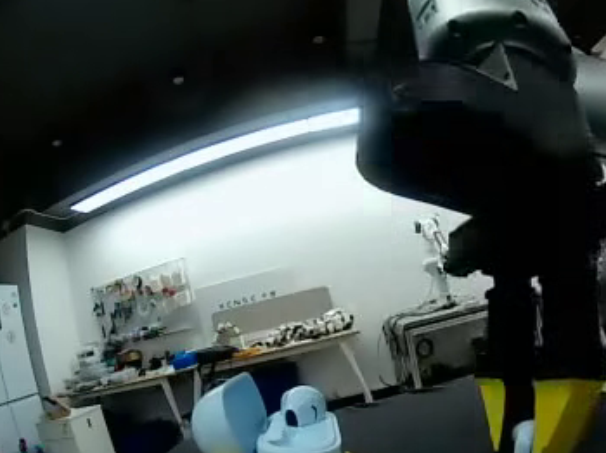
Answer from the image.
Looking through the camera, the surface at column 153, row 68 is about 2.85 m away.
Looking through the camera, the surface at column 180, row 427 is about 2.37 m away.
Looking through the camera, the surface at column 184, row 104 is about 3.33 m away.
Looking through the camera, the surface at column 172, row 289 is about 3.22 m away.
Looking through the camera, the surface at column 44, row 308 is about 2.91 m away.
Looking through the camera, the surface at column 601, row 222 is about 0.11 m away.
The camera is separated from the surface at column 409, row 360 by 2.16 m.
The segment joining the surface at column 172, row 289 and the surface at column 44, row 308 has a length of 1.39 m.
